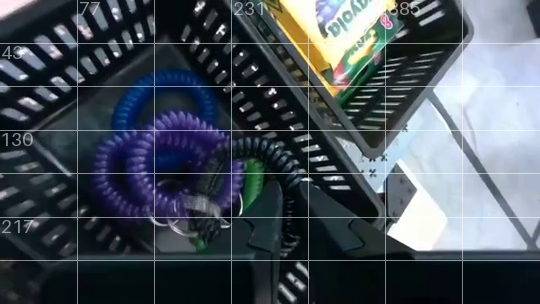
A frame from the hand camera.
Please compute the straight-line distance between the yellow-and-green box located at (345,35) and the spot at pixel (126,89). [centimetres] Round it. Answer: 13
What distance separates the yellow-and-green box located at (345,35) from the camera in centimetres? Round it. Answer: 16
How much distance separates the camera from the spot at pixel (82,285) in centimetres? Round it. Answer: 4
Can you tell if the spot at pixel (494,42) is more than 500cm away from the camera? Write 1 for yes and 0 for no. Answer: 0
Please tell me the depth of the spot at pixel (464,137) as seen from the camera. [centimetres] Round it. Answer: 183
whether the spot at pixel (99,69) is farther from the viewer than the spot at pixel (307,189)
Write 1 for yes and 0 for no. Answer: 1
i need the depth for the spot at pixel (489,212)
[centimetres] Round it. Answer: 189
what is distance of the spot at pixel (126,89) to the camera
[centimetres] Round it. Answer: 15
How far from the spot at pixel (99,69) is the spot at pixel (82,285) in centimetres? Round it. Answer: 13
